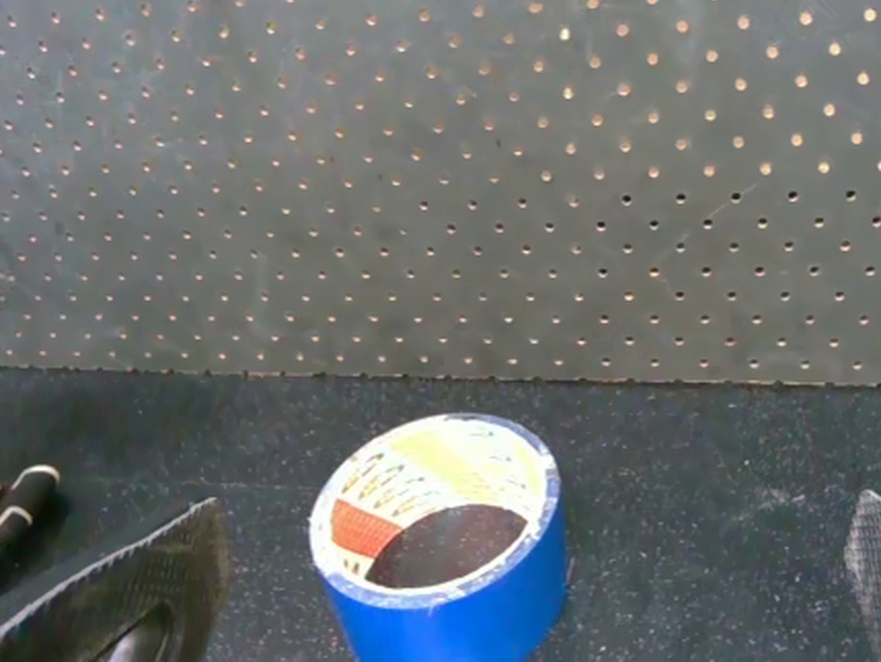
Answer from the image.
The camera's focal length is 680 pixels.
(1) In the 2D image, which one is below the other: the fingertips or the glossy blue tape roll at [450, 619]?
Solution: The glossy blue tape roll at [450, 619] appears below the fingertips in the 2D image.
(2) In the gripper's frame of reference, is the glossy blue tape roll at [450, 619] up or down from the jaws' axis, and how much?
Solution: It's 11.3cm down in the gripper's frame.
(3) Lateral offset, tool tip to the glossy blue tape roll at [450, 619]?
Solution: My estimate is 2.9cm left.
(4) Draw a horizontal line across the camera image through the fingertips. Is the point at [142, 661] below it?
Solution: Yes.
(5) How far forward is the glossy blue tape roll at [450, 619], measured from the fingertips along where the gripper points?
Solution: I'd say 6.3cm.
